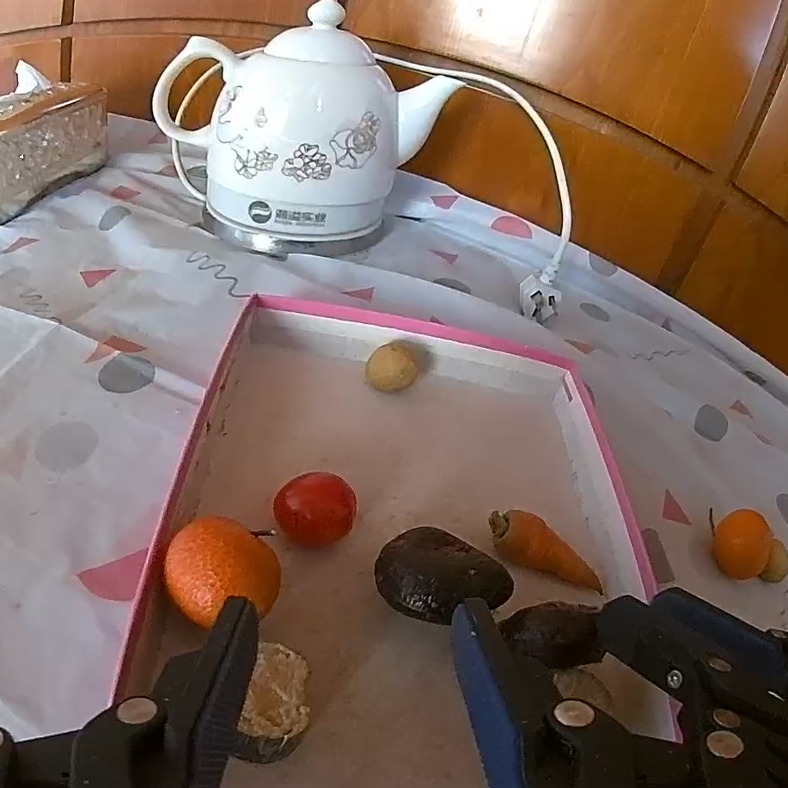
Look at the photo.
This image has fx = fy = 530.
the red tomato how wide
3.1 centimetres
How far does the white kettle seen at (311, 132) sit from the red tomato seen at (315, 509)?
26.2 centimetres
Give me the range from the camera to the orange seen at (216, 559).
15.4 centimetres
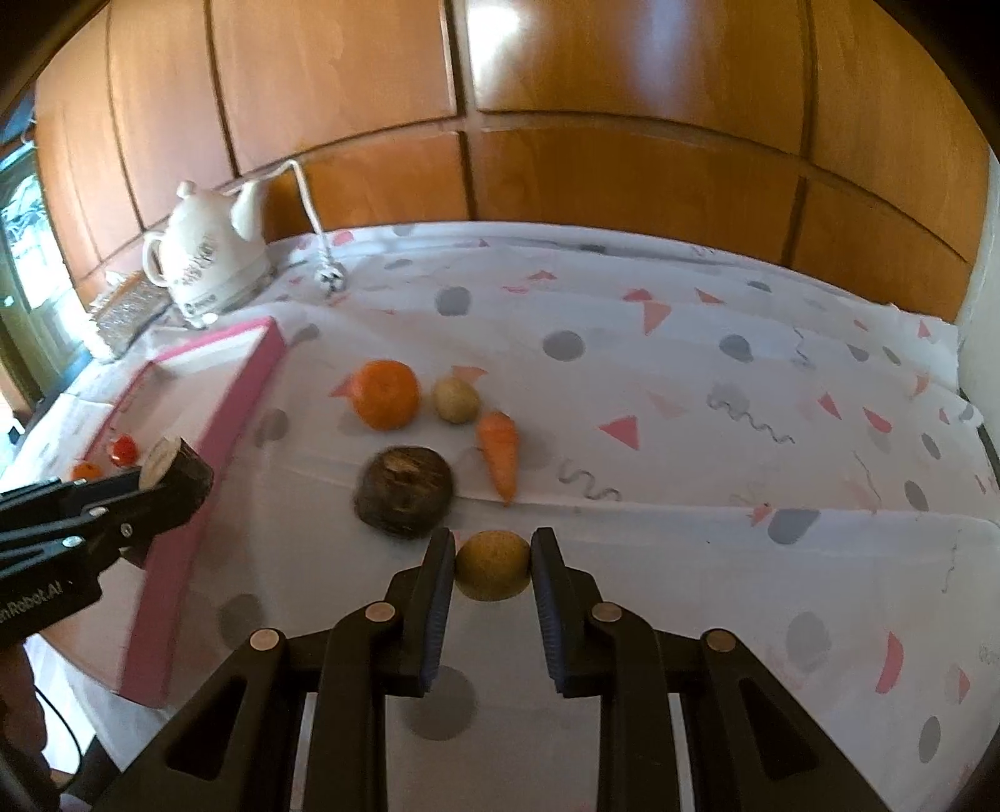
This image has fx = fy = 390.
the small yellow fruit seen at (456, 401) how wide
2.6 centimetres
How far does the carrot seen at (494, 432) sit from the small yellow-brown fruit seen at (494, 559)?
9.2 centimetres
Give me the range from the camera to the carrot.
19.7 centimetres
